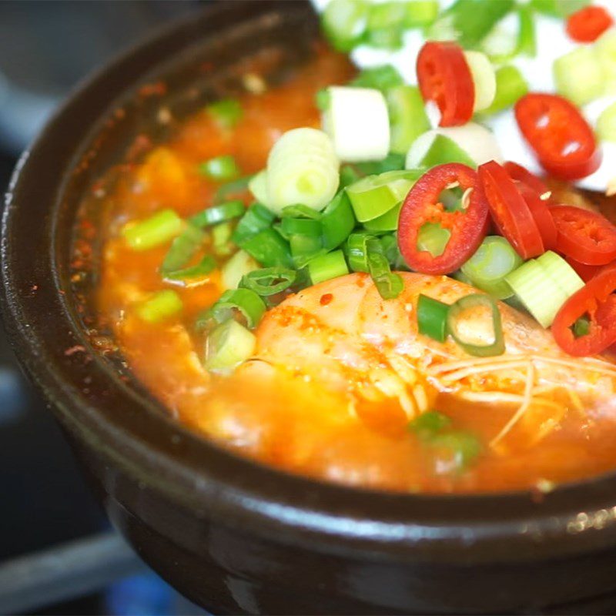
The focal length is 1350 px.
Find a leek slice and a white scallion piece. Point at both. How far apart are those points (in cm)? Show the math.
Leek slice: pixel (302, 170), depth ≈ 25.9 cm
White scallion piece: pixel (357, 123), depth ≈ 27.2 cm
Offset across the image ≈ 1.5 cm
Depth offset = 27.2 - 25.9 = 1.3 cm
Straight-line distance = sqrt(offset across the image^2 + depth offset^2) = sqrt(1.5^2 + 1.3^2) = 2.0 cm
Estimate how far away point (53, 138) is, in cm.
28.2
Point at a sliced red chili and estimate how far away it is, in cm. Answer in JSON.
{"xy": [450, 220], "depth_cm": 24.4}
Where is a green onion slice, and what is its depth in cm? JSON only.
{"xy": [460, 319], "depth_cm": 24.0}
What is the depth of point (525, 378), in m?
0.239
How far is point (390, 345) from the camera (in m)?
0.243
